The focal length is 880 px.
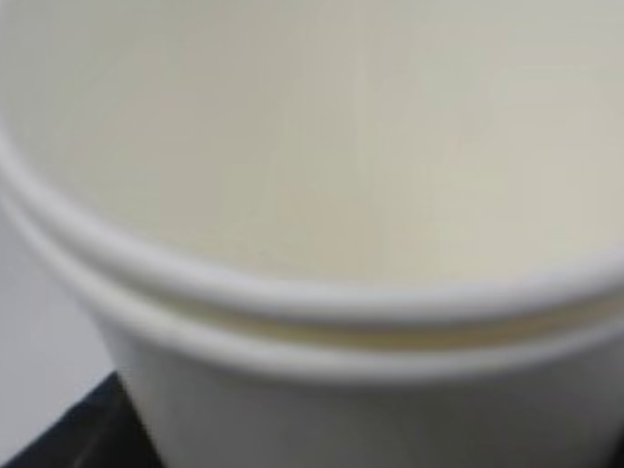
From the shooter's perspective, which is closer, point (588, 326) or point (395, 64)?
point (588, 326)

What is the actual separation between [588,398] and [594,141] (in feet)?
0.13

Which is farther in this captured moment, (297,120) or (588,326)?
(297,120)

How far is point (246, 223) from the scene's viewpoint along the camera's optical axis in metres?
0.13

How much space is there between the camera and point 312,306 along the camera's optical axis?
0.195ft

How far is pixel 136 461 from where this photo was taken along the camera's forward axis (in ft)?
0.34

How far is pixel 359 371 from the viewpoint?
6.3 centimetres

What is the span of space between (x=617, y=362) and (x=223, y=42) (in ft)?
0.20

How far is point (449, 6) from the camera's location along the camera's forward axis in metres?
0.11

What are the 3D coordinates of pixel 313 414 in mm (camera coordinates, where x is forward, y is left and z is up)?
(68, 0, -14)

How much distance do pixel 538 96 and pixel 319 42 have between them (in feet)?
0.10

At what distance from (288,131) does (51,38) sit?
3.9 cm

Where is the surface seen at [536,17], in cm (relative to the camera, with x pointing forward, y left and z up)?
(10.3, -2.6, 2.6)

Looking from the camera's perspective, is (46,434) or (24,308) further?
(24,308)

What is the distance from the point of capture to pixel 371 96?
0.392 feet

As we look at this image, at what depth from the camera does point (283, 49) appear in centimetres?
11.4

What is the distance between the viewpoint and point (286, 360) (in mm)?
63

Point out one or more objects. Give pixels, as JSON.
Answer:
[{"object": "cup", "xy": [393, 270]}]
